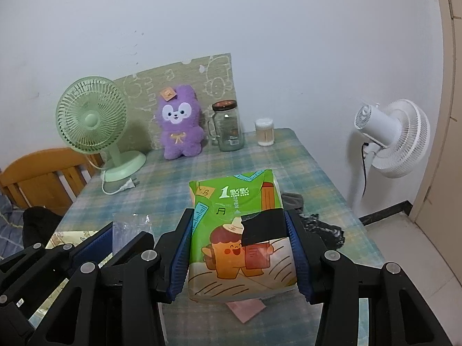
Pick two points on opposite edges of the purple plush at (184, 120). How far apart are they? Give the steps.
Physical span: about 12.4 cm
Edge pixels: (159, 125), (199, 118)
Span in the image = sqrt((199 - 159)^2 + (125 - 118)^2) = 41 px
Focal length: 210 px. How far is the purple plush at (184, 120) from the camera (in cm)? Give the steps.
Depth = focal length * physical span / span in the image = 210 * 12.4 / 41 = 63.5 cm
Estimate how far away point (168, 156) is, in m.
0.63
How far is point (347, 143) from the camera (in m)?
0.80
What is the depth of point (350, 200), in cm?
96.8
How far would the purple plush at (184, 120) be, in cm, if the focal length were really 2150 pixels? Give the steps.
Depth = focal length * physical span / span in the image = 2150 * 12.4 / 41 = 650.2 cm
